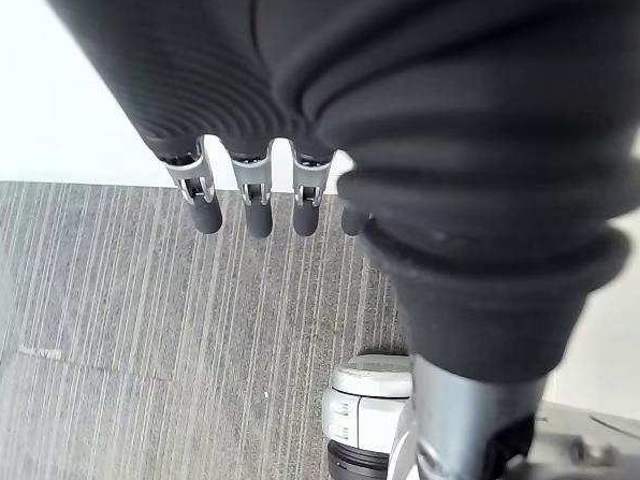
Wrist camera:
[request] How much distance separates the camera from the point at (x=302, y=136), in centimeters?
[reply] 10.2 centimeters
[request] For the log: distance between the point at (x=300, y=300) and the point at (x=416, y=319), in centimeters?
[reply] 47.8 centimeters
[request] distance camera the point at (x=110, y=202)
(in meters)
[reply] 0.629 meters
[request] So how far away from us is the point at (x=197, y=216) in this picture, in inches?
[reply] 6.8 inches
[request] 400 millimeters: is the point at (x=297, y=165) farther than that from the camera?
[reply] no
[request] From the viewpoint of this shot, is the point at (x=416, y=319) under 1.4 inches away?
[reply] no
